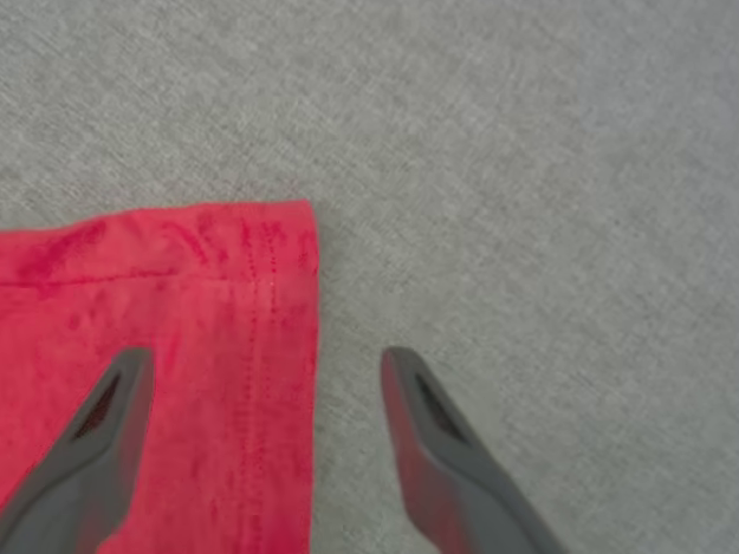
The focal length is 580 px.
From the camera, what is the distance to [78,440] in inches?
2.98

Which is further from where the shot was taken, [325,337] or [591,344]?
[591,344]

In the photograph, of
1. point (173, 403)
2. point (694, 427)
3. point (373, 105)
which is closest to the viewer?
point (173, 403)

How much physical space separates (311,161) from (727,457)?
0.15m

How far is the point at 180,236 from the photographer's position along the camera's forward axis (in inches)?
5.65

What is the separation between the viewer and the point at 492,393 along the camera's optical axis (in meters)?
0.17

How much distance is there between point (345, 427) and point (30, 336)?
86mm

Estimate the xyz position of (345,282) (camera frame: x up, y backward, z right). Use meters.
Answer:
(-0.001, -0.155, -0.007)

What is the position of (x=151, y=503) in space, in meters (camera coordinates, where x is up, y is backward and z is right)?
(-0.059, -0.138, -0.056)

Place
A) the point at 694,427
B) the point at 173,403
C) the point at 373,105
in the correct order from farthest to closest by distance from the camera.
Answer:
the point at 694,427 > the point at 373,105 > the point at 173,403

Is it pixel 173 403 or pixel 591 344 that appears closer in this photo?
pixel 173 403

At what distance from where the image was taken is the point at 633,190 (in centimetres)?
18.4

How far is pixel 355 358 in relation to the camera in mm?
154

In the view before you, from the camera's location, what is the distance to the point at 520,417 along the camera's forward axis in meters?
0.17

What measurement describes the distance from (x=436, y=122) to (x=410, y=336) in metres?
0.06

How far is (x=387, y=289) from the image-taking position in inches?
6.23

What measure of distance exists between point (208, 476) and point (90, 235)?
0.07 m

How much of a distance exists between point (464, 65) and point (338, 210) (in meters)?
0.06

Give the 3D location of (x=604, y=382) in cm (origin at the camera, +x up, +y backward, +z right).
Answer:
(-3.0, -17.5, 6.6)

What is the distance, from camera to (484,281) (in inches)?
6.56

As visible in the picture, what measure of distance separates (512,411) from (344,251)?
64mm

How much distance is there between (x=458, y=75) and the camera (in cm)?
17.1

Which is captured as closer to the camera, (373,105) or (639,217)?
(373,105)
